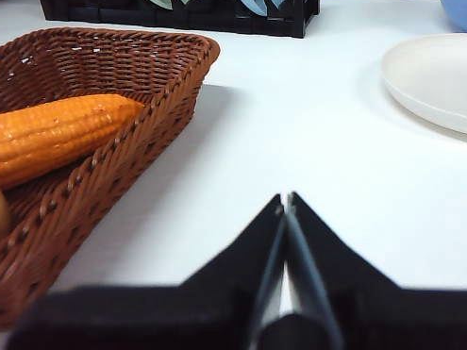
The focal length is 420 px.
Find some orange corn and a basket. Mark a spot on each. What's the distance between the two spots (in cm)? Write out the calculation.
Orange corn: at (26, 142), depth ~ 27.6 cm
Basket: at (158, 69), depth ~ 40.3 cm
Difference across the image ~ 7.9 cm
Depth difference = 40.3 - 27.6 = 12.7 cm
Total distance = sqrt(difference across the image**2 + depth difference**2) = sqrt(7.9**2 + 12.7**2) = 15.0 cm
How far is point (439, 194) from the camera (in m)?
0.299
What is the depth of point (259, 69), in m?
0.492
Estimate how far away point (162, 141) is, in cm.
33.3
